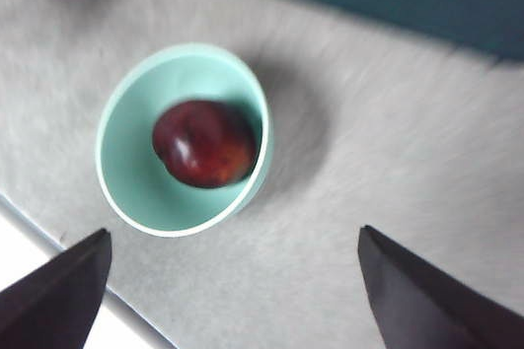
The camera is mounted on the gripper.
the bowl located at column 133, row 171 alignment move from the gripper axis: 0.067 metres left, then 0.056 metres down
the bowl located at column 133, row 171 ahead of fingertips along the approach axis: 0.159 metres
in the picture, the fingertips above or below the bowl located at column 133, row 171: below
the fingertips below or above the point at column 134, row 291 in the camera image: above
